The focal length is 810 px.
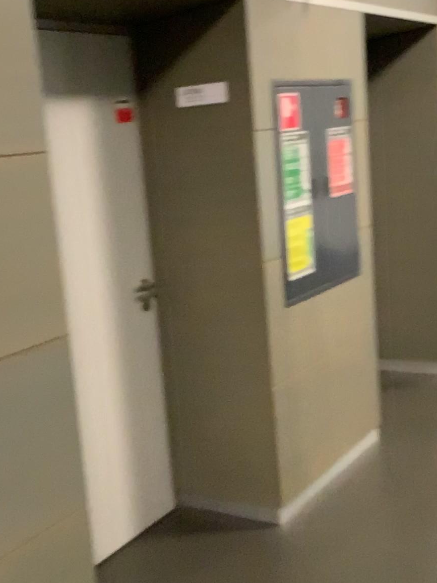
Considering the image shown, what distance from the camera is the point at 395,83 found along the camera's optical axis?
481 cm

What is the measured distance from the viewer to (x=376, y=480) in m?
3.68

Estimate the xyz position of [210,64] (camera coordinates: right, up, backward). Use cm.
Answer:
(-3, 87, -309)

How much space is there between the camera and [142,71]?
3188 mm

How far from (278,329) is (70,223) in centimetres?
94

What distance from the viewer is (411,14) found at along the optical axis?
13.9ft

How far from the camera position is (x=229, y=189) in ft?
10.4

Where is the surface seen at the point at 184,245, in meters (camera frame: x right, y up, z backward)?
(-0.14, 0.19, -3.33)

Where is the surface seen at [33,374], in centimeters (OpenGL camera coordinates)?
(-49, -22, -212)

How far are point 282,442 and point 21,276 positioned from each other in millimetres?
1589

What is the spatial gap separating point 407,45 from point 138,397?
275 centimetres

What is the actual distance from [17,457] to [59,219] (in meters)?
1.00

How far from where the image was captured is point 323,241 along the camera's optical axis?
3543mm

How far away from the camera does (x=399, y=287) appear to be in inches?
198

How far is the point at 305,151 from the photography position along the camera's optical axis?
3347 millimetres

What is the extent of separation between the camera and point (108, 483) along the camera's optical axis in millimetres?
3139
